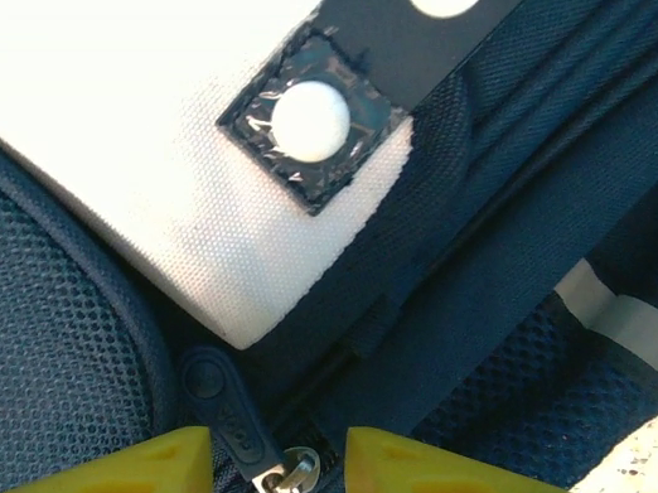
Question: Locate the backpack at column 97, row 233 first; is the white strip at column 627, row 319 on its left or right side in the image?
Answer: Right.

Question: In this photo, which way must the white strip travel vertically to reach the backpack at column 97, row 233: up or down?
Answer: Up.

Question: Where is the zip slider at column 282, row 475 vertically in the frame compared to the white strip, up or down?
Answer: Down.

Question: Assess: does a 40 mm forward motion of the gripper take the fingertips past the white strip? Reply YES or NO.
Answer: YES.

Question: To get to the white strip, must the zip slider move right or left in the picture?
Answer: Right.

